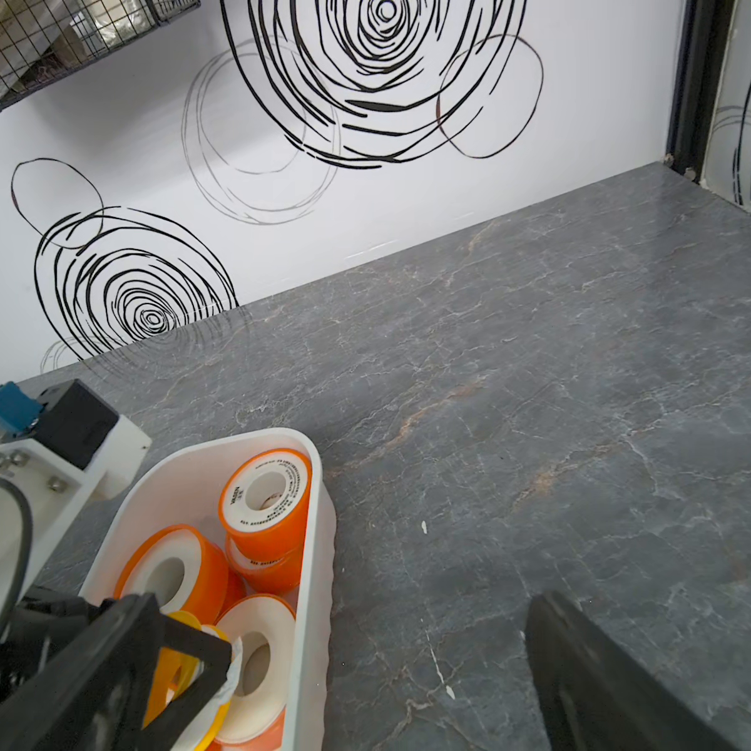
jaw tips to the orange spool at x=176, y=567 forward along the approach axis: 13.9 cm.
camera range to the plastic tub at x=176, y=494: 34.3 cm.
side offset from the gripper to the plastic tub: 13.7 cm left.
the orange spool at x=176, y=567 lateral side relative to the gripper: Left.
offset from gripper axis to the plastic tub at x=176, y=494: 13.7 cm left and 14.7 cm down.
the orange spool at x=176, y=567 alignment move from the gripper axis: 11.5 cm left and 15.1 cm down.
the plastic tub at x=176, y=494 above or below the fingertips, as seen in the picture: Above.
